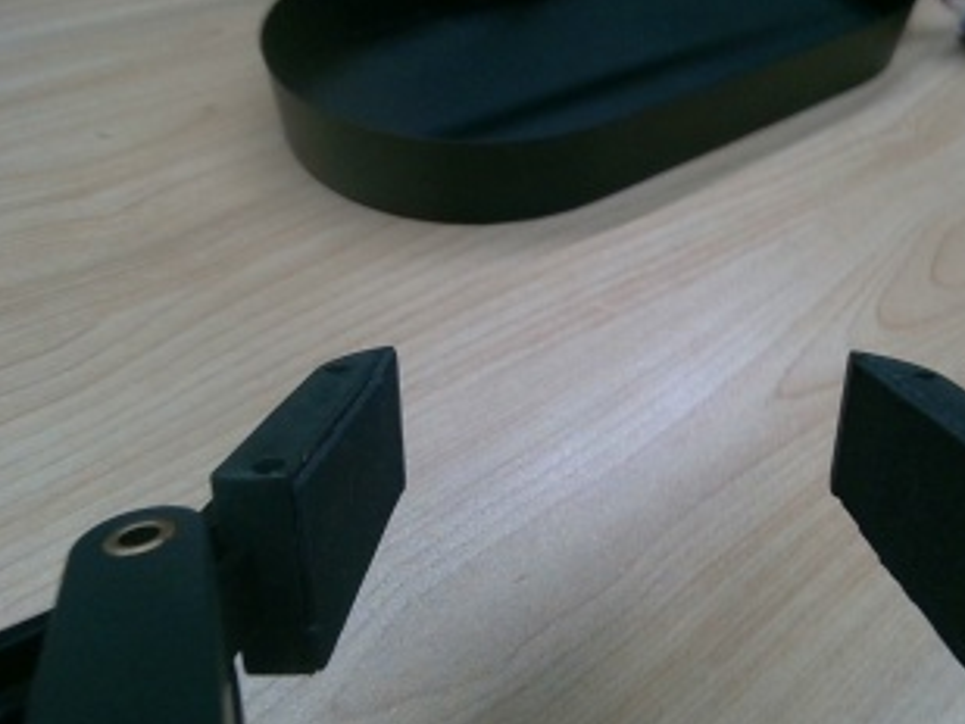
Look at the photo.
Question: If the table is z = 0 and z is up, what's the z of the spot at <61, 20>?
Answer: approximately 0.0 inches

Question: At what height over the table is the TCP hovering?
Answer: approximately 2.1 inches

